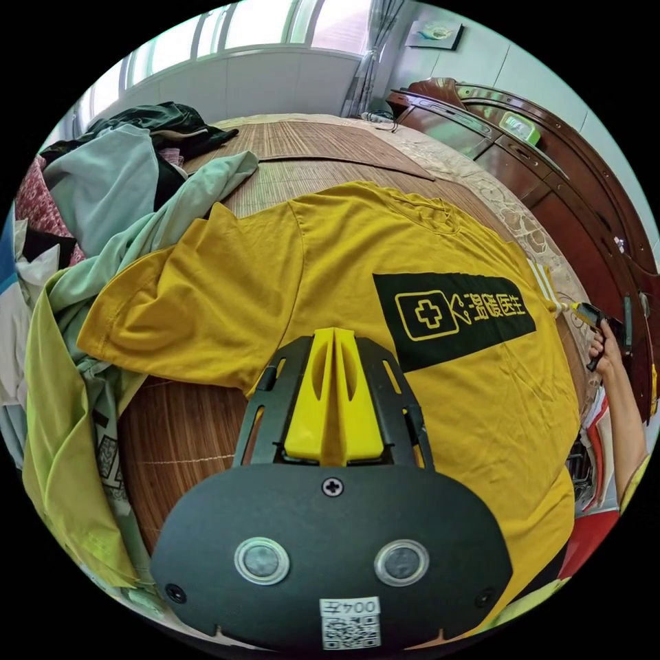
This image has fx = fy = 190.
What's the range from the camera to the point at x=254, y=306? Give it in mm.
roughly 216 mm
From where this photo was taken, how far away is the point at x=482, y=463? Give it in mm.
roughly 181 mm
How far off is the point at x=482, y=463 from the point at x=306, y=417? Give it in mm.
roughly 277 mm
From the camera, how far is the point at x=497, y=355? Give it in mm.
roughly 253 mm
